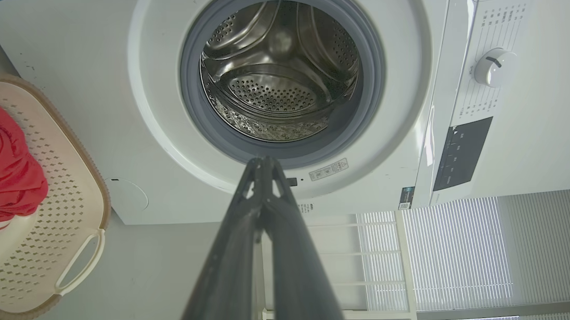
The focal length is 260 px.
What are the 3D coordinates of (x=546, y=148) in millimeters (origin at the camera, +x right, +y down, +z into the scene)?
(537, -23, 528)

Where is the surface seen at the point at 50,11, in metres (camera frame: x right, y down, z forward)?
(-0.365, -0.232, 0.347)

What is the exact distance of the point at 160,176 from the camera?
21.33 inches

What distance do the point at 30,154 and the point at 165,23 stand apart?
0.327 meters

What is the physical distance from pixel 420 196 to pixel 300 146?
0.279 metres

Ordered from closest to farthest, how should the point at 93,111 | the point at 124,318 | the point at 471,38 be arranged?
1. the point at 471,38
2. the point at 93,111
3. the point at 124,318

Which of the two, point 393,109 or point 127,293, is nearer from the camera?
point 393,109

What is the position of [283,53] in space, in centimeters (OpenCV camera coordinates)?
(-0.6, -33.0, 77.3)

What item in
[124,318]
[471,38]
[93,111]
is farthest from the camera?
[124,318]

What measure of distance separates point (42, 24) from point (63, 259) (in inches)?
15.15

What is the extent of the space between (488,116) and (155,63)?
593mm

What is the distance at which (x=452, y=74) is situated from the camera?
405 millimetres

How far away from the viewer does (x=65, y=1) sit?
339mm

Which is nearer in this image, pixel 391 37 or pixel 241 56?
pixel 391 37

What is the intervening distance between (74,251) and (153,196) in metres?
0.198

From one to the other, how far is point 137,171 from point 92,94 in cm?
18.3

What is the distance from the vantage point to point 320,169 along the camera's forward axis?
542 millimetres

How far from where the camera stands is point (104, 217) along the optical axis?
0.446 m

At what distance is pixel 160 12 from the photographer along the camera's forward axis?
36.6cm

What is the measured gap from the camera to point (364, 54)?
15.81 inches

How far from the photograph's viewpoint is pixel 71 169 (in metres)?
0.425

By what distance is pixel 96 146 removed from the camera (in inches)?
19.66

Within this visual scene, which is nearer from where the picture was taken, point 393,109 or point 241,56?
point 393,109
